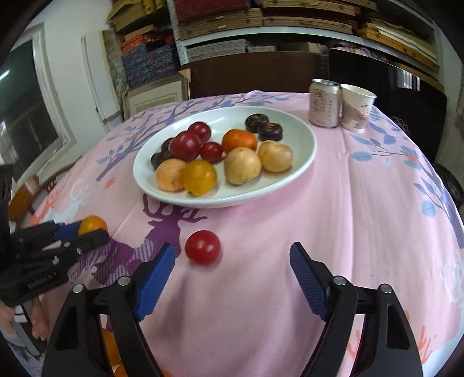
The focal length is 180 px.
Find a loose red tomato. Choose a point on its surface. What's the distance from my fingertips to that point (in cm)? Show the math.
Where the fingertips would meet: at (234, 247), depth ≈ 12.9 cm
Loose red tomato: at (202, 247), depth ≈ 13.6 cm
Forward = object depth - fingertip depth = 13.6 - 12.9 = 0.7 cm
Right of the fingertips ≈ -2.5 cm
Down from the fingertips ≈ 0.3 cm
Straight-line distance = √(forward² + right² + down²) = √(0.7² + (-2.5)² + 0.3²) = 2.6 cm
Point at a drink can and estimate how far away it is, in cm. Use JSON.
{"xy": [324, 103], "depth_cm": 26.3}
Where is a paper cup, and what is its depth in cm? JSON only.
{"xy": [356, 108], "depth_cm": 23.6}
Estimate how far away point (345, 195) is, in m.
0.175
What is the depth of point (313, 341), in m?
0.087
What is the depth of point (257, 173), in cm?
19.0
